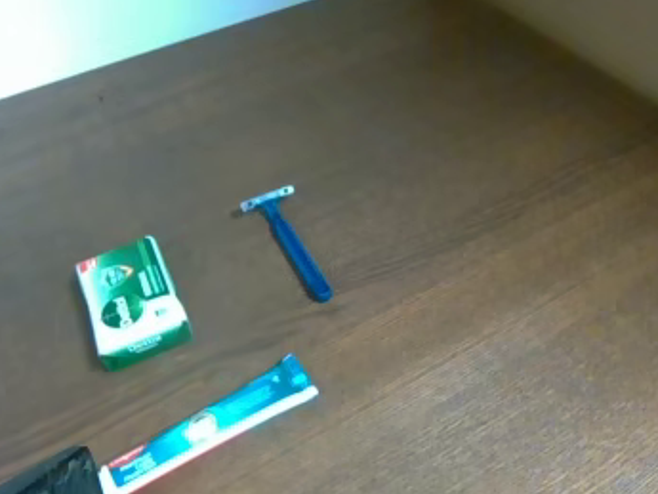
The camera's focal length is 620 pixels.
Let me know whether the green packet exceeds 10 centimetres in width. Return JSON.
Answer:
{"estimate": false}
Which sits further from the lens, the blue razor or the toothpaste tube at [281, 390]? Return JSON.
Answer:
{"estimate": "blue razor"}
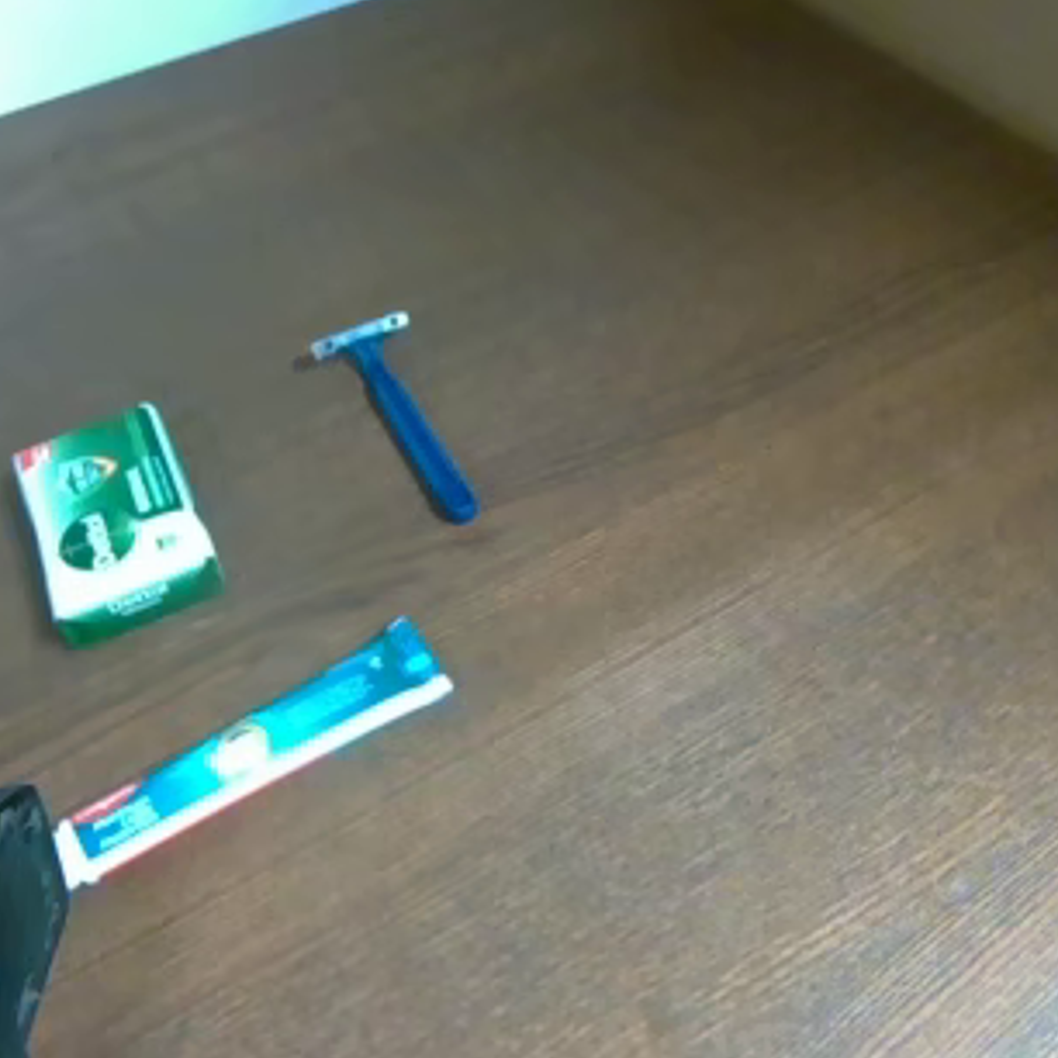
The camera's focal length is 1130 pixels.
Which sits further from the lens, the green packet or the blue razor at [354, 340]? Return JSON.
Answer:
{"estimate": "blue razor"}
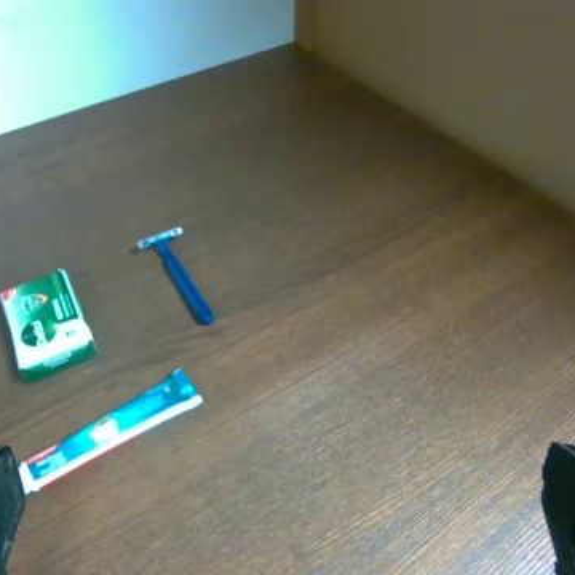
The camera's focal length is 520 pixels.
Which sits further from the lens, the toothpaste tube at [171, 398] or the blue razor at [157, 240]? Return JSON.
Answer:
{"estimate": "blue razor"}
